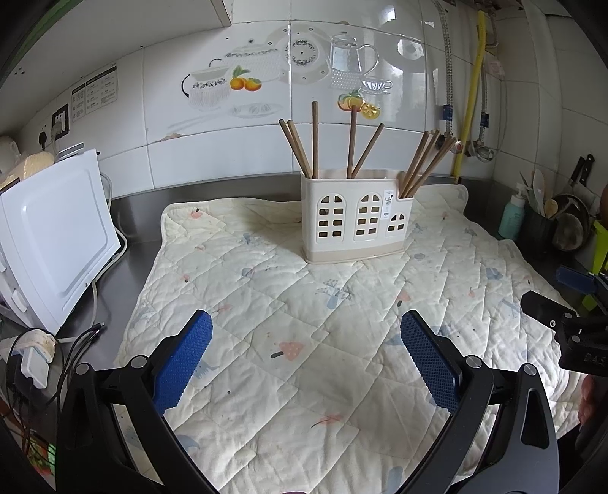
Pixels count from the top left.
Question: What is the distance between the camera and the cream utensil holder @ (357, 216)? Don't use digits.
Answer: Three hundred sixty-one millimetres

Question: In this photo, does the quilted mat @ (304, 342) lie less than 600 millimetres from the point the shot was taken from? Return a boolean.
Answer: True

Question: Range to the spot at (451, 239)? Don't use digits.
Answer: Four hundred sixty-one millimetres

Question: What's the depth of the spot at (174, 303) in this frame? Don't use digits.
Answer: Two hundred ninety-seven millimetres

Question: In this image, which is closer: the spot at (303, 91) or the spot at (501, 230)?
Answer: The spot at (303, 91)

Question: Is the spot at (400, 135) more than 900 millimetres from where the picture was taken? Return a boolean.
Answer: False

